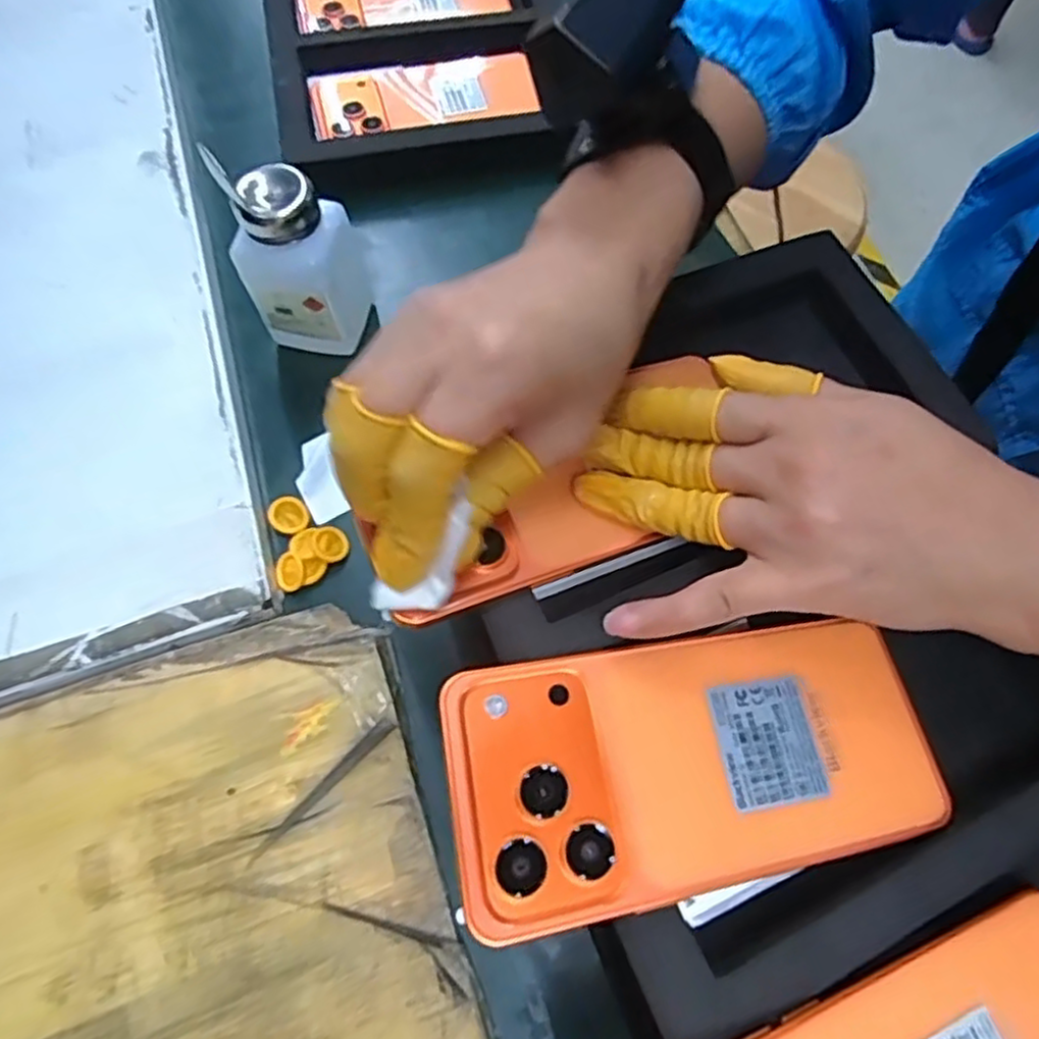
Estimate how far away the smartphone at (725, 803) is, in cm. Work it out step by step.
Opposite edges: (454, 830), (915, 710)
Real size across the line of sight: about 15.4 cm
Apparent size = sqrt((915 - 454)^2 + (830 - 710)^2) = 476 px
Focal length: about 710 px
Distance = focal length * real size / apparent size = 710 * 15.4 / 476 = 23.0 cm
